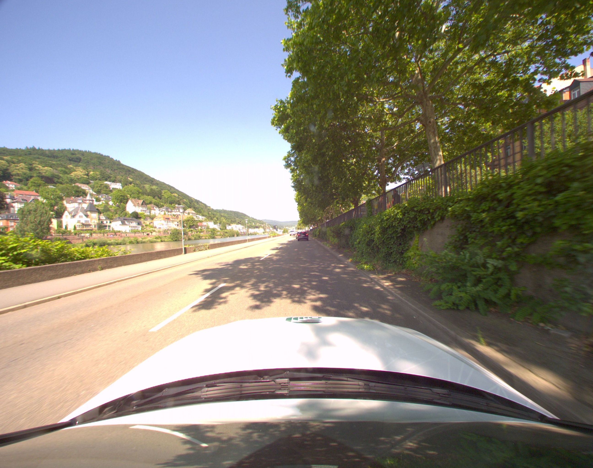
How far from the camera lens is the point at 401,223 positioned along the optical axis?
20.1ft

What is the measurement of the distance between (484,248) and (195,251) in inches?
822

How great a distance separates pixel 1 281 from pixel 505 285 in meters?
13.5

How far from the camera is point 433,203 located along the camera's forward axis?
4.96 metres

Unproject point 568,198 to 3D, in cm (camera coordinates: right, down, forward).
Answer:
(273, -35, 226)

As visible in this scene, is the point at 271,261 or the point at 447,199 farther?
the point at 271,261

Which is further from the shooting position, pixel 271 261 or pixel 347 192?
pixel 347 192

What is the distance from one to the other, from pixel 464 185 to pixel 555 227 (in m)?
2.45

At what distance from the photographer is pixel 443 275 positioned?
13.5ft

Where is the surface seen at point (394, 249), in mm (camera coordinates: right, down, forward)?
(3096, 556, 7275)

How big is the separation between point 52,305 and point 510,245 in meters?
9.89

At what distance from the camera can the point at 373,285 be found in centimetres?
606

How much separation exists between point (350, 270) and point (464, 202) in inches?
192

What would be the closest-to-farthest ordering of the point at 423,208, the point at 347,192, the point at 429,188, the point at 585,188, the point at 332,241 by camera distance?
1. the point at 585,188
2. the point at 423,208
3. the point at 429,188
4. the point at 347,192
5. the point at 332,241

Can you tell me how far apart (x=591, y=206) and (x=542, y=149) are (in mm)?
1379

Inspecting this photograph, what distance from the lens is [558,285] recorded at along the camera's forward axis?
286cm

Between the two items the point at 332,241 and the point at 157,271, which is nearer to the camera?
the point at 157,271

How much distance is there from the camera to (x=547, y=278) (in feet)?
9.27

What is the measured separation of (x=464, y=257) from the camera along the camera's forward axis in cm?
402

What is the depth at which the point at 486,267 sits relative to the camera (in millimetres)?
3692

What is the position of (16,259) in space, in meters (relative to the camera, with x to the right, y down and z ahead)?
(-10.54, 0.98, 8.24)

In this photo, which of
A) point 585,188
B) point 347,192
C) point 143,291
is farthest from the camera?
point 347,192

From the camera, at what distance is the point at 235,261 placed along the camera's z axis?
12.3m
